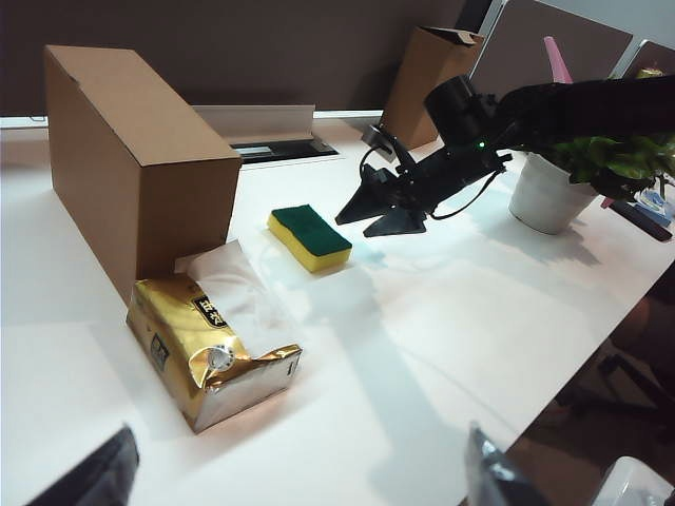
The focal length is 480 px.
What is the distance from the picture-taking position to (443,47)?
0.963 meters

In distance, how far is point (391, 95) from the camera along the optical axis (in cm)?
106.9

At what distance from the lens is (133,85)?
0.471 metres

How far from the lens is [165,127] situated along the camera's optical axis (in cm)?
42.8

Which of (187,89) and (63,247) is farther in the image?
(187,89)

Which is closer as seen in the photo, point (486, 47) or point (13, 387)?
point (13, 387)

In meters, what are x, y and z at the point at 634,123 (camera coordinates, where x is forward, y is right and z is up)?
(0.435, 0.260, 0.118)

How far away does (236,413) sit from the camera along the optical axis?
42.5cm

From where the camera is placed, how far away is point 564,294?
0.789m

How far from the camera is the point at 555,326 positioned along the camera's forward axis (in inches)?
27.66

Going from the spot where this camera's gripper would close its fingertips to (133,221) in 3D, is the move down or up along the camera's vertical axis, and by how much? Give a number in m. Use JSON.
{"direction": "up", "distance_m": 0.066}

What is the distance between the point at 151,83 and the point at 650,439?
193.6 cm

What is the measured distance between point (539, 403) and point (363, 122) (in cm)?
77.0

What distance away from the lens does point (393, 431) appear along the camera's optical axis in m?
0.464

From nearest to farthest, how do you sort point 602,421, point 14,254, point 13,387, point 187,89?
point 13,387, point 14,254, point 187,89, point 602,421

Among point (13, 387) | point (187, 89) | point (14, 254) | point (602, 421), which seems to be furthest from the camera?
point (602, 421)

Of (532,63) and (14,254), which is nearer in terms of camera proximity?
(14,254)

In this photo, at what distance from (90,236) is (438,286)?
1.467 feet

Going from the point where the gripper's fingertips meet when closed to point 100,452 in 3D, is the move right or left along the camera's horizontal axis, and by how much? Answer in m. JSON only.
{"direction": "left", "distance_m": 0.034}

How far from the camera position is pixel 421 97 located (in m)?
1.025

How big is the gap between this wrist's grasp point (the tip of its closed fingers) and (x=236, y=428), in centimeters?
34.9

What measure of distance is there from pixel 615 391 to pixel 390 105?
1440mm

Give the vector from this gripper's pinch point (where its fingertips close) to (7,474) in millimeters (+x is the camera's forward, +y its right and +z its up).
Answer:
(235, -226, -115)

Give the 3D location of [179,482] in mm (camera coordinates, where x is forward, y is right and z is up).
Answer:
(364, -126, -172)

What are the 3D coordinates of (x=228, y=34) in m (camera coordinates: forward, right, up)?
(0.765, -0.188, 0.350)

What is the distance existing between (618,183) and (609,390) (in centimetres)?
127.9

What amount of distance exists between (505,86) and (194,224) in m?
1.345
